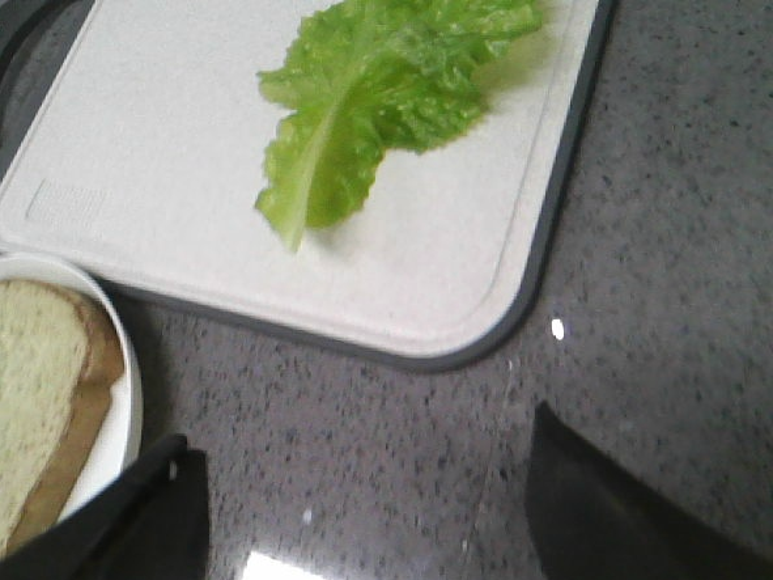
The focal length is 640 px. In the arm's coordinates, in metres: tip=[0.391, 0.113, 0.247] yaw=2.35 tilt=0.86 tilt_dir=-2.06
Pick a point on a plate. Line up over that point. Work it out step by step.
Plate: pixel (13, 267)
Spot straight below the gripper: (487, 541)
Gap right in the image ≈ -0.217 m
Gap up in the image ≈ 0.137 m
Image right, in the arm's axes = (cos(yaw), sin(yaw)) = (cos(2.35), sin(2.35)) = (-0.703, 0.711)
Image up, in the arm's axes = (-sin(yaw), cos(yaw)) = (-0.711, -0.703)
Move = gap right × image right + gap up × image up = -0.217 × (-0.703, 0.711) + 0.137 × (-0.711, -0.703) = (0.055, -0.251) m
Goal = tip + move = (0.391, 0.113) + (0.055, -0.251) = (0.446, -0.138) m
Distance to move = √(0.055² + (-0.251)²) = 0.257 m
Lined up to begin with (within 0.02 m)? 0.257 ≥ 0.02, so no
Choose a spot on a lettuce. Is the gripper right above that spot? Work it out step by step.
Lettuce: pixel (381, 90)
Spot straight below the gripper: (487, 541)
Gap right in the image ≈ -0.022 m
Gap up in the image ≈ 0.186 m
Image right, in the arm's axes = (cos(yaw), sin(yaw)) = (cos(2.35), sin(2.35)) = (-0.703, 0.711)
Image up, in the arm's axes = (-sin(yaw), cos(yaw)) = (-0.711, -0.703)
Move = gap right × image right + gap up × image up = -0.022 × (-0.703, 0.711) + 0.186 × (-0.711, -0.703) = (-0.117, -0.146) m
Goal = tip + move = (0.391, 0.113) + (-0.117, -0.146) = (0.274, -0.033) m
Distance to move = √((-0.117)² + (-0.146)²) = 0.187 m
Lined up (within 0.02 m)? 0.187 ≥ 0.02, so no
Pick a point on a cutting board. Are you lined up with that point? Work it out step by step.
Cutting board: pixel (158, 170)
Spot straight below the gripper: (487, 541)
Gap right in the image ≈ -0.149 m
Gap up in the image ≈ 0.188 m
Image right, in the arm's axes = (cos(yaw), sin(yaw)) = (cos(2.35), sin(2.35)) = (-0.703, 0.711)
Image up, in the arm's axes = (-sin(yaw), cos(yaw)) = (-0.711, -0.703)
Move = gap right × image right + gap up × image up = -0.149 × (-0.703, 0.711) + 0.188 × (-0.711, -0.703) = (-0.029, -0.238) m
Goal = tip + move = (0.391, 0.113) + (-0.029, -0.238) = (0.362, -0.125) m
Distance to move = √((-0.029)² + (-0.238)²) = 0.240 m
Lined up (within 0.02 m)? 0.240 ≥ 0.02, so no
